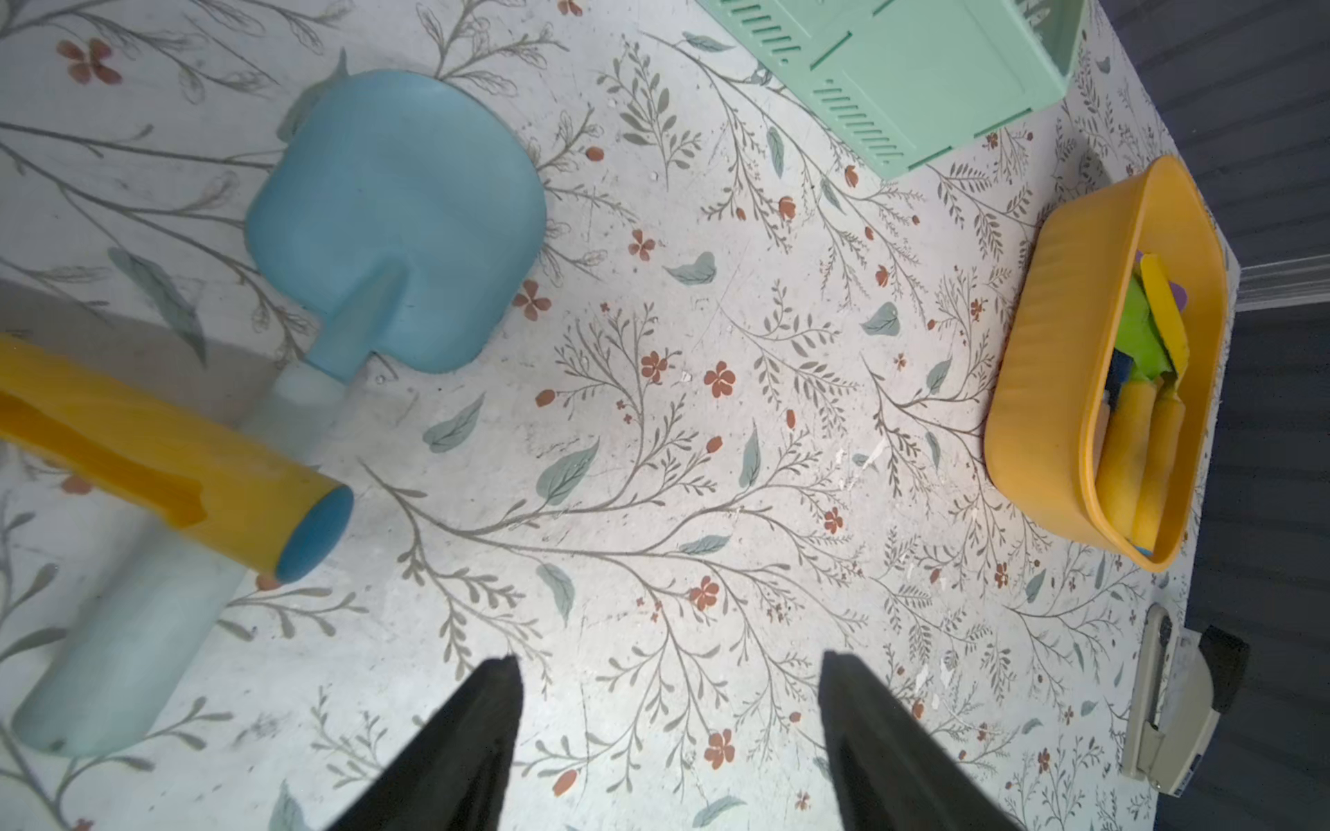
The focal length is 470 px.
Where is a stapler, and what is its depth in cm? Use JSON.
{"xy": [1166, 742], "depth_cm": 41.2}
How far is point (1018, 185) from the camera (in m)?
0.334
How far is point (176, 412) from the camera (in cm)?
11.1
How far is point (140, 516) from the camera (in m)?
0.130
